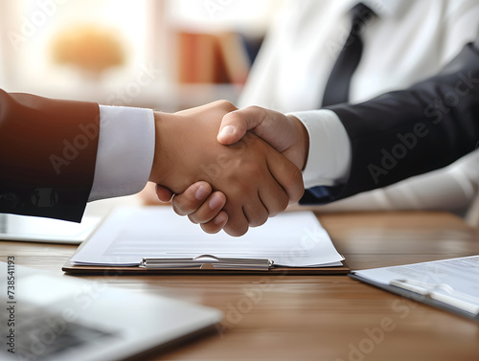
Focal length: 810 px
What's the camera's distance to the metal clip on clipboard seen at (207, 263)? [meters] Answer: approximately 0.639 m
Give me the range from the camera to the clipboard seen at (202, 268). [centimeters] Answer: approximately 63.2 cm
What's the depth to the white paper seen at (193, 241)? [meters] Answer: approximately 0.709 m
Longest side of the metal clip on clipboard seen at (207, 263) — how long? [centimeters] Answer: approximately 10.4 cm
